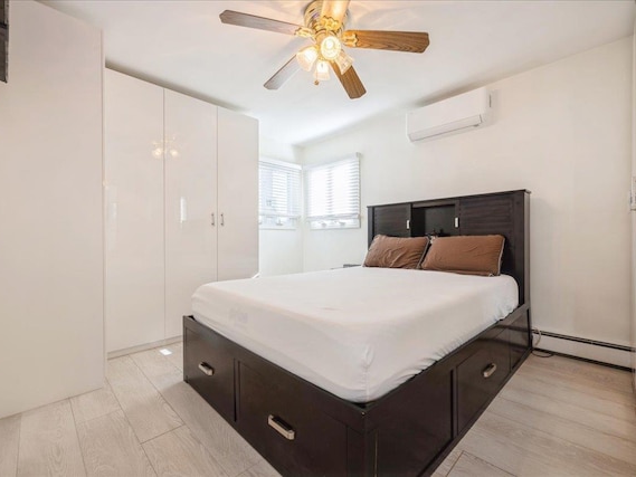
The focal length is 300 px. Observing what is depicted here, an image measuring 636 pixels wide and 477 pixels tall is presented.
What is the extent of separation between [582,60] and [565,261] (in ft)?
5.21

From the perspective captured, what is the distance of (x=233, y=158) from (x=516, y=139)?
277cm

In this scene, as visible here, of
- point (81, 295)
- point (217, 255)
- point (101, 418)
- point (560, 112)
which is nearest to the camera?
point (101, 418)

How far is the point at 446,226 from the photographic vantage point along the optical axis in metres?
3.00

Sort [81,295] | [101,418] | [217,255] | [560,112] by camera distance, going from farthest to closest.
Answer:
[217,255] > [560,112] > [81,295] > [101,418]

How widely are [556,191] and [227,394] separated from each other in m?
2.85

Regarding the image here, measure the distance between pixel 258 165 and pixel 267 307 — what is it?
2.75 metres

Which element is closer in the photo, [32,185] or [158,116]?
[32,185]

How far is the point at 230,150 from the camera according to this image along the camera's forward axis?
3.28 metres

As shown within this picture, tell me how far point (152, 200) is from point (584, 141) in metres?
3.61

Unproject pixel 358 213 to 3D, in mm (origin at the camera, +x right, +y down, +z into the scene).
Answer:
(530, -322, 3921)

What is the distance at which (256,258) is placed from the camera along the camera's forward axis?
3.54m

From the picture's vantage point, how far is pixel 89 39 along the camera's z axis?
1994mm

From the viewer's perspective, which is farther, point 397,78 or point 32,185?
point 397,78

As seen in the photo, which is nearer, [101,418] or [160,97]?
[101,418]

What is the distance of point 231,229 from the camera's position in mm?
3318

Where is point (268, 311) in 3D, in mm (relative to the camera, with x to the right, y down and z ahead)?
(-220, 327, 1370)

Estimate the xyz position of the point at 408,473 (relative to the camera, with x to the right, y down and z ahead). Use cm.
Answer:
(34, 87, 112)

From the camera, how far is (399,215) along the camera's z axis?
129 inches

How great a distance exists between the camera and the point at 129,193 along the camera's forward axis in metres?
2.62

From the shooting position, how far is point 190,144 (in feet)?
9.78

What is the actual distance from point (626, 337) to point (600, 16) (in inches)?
87.3

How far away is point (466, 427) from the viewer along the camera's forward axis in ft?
4.88
